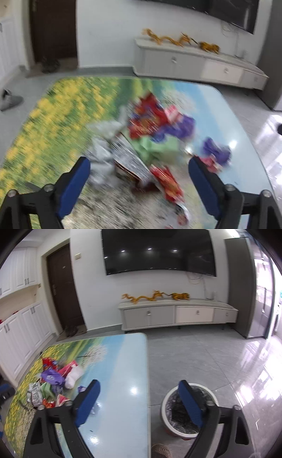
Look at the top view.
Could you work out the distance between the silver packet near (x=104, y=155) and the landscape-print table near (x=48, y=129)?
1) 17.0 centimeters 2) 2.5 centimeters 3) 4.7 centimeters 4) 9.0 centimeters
1)
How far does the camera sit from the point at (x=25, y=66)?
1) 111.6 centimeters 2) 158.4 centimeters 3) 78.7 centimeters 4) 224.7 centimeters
2)
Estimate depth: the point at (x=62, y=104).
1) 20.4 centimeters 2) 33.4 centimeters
2)
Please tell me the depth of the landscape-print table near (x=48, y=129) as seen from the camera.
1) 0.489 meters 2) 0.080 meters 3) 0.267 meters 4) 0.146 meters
3)
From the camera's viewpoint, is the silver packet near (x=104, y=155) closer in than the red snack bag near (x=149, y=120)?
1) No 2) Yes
2)
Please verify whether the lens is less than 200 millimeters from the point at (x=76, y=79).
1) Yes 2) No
2)
